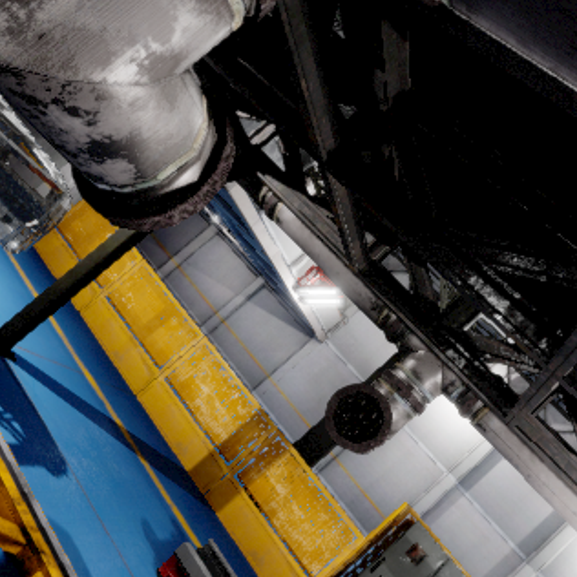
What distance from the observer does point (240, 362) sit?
27109 mm

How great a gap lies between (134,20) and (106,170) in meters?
0.49

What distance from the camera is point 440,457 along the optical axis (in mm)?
23628

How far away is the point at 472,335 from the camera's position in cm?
538

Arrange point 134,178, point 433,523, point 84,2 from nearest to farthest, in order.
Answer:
point 84,2, point 134,178, point 433,523

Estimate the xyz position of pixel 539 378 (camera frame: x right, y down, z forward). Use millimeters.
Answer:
(1493, 538, 3496)

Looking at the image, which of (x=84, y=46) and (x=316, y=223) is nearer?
(x=84, y=46)

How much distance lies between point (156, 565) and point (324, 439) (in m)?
4.32

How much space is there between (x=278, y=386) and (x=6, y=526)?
22394mm

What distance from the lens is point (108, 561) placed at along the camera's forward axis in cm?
511

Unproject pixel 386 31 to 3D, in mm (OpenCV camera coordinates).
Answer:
(585, -1539, 3491)

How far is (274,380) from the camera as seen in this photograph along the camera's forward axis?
26.2 metres

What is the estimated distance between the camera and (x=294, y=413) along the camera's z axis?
25526mm

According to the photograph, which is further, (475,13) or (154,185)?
(154,185)

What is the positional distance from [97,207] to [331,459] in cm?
2370

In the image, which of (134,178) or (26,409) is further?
(26,409)

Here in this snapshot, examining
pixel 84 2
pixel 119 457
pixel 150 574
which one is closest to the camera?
pixel 84 2

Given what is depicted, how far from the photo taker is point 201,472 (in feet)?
29.6

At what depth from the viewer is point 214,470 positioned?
29.5ft

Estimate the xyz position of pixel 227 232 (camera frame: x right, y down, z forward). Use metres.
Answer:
(-2.84, -2.58, 26.97)

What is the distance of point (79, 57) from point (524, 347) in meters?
2.80

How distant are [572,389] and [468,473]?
21.9 meters

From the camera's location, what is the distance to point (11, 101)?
153cm
